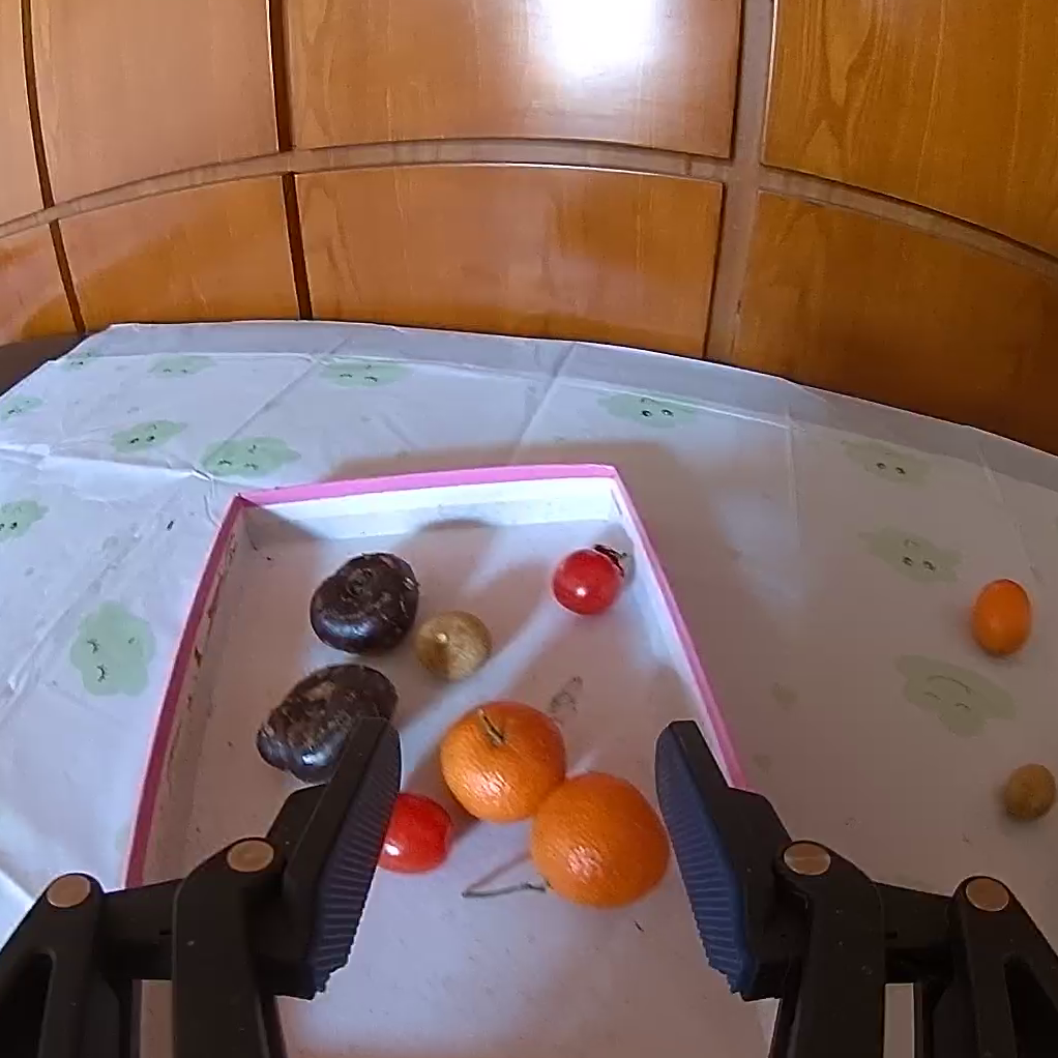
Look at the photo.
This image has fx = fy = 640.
When a scanner sweeps this picture from top to bottom, does it reach the small orange fruit at pixel [595, 836] earlier than the small tan fruit at pixel [452, 645]?
[a] no [b] yes
a

If this photo were rotated 180 degrees, which would then sit nearer the top edge, the small orange fruit at pixel [595, 836] or the small tan fruit at pixel [452, 645]?
[a] the small tan fruit [b] the small orange fruit
b

